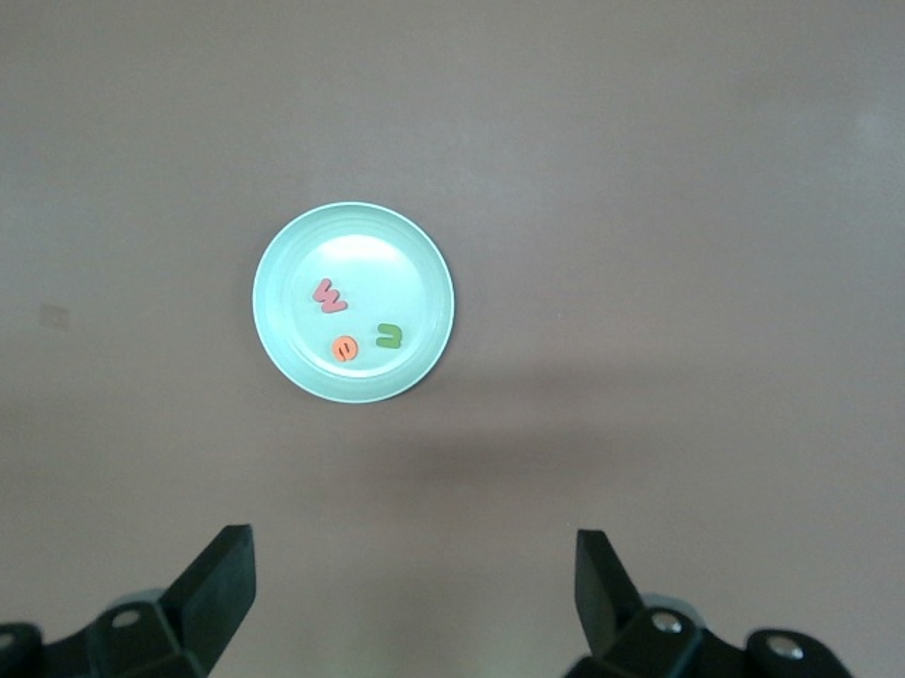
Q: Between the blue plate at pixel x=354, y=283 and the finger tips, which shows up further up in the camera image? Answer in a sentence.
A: The blue plate at pixel x=354, y=283 is further up in the camera image.
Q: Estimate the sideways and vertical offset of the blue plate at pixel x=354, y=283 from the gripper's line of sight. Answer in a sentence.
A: 3.5 inches left and 2.9 inches up should do it.
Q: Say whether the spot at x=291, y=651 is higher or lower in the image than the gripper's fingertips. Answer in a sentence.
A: In the image, the spot at x=291, y=651 appears lower than the gripper's fingertips.
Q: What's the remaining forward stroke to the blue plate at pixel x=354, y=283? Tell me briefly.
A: About 15.9 inches, forward only.
